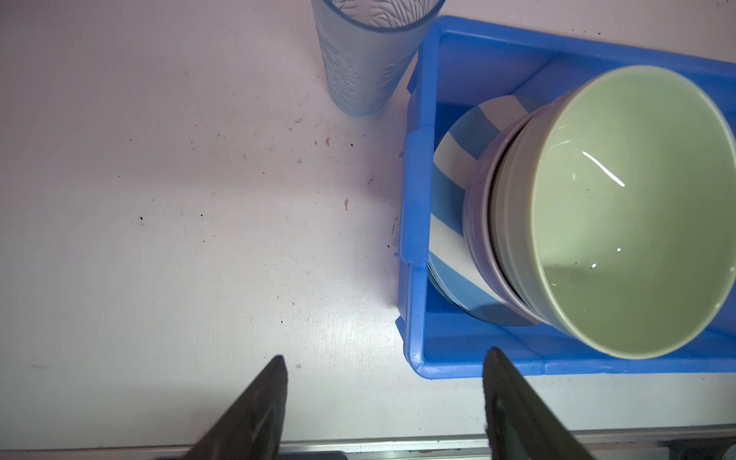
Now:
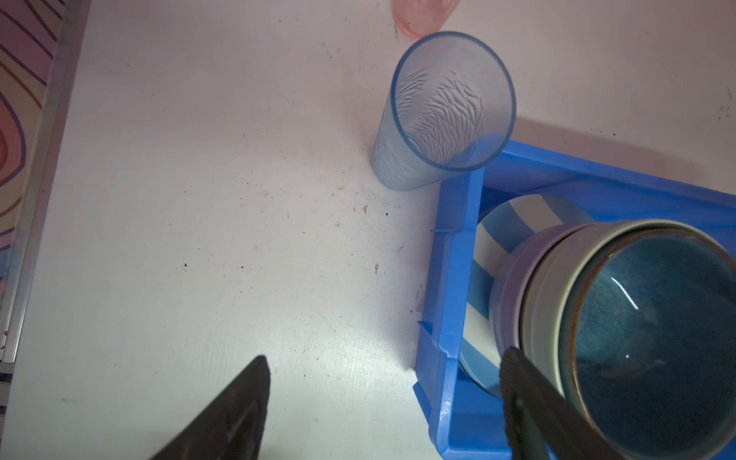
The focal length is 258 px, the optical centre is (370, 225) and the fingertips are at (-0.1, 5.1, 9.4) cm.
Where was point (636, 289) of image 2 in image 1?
[617, 162]
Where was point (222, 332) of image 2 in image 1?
[189, 284]
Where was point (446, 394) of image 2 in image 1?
[416, 305]
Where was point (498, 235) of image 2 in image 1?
[465, 141]
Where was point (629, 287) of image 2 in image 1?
[607, 161]
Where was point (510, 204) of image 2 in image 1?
[479, 107]
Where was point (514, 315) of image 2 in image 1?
[482, 219]
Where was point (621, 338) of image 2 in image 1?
[607, 226]
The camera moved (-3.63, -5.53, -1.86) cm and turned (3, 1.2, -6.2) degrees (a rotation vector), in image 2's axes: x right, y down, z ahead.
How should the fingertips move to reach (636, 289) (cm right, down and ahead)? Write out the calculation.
Same point in image 1: (617, 162)
Lens distortion: small, but non-square pixels can throw off triangulation
Depth ≈ 21.4 cm
Right of the camera ≈ 22.2 cm
Down from the camera ≈ 5.0 cm
From the fingertips = (right, down, depth) − fingertips = (22.2, 5.0, 21.4) − (-0.1, 5.1, 9.4) = (22.3, -0.1, 12.0) cm
Between the fingers? no
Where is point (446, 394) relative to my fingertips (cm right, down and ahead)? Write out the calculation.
Same point in image 1: (416, 305)
Lens distortion: small, but non-square pixels can throw off triangulation
Depth ≈ 20.1 cm
Right of the camera ≈ 5.9 cm
Down from the camera ≈ 12.3 cm
From the fingertips = (right, down, depth) − fingertips = (5.9, 12.3, 20.1) − (-0.1, 5.1, 9.4) = (6.0, 7.2, 10.7) cm
Between the fingers? no
